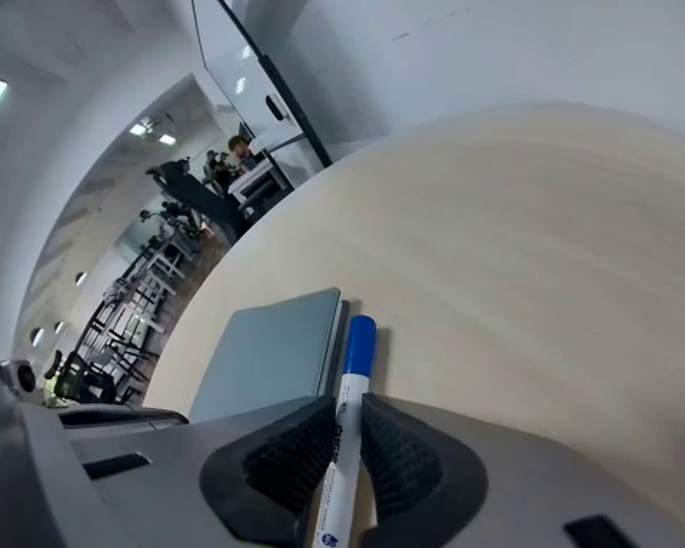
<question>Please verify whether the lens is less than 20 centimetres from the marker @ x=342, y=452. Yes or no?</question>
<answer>yes</answer>
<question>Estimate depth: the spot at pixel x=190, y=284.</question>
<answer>Around 347.0 centimetres.</answer>
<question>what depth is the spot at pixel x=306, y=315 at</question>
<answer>Around 17.2 centimetres.</answer>
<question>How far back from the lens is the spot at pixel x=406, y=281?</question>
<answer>Roughly 15.3 centimetres from the viewpoint.</answer>
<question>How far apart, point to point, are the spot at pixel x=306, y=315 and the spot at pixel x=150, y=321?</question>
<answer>About 420.6 centimetres, straight-line.</answer>
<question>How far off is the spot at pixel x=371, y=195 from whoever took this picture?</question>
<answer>Roughly 29.0 centimetres from the viewpoint.</answer>
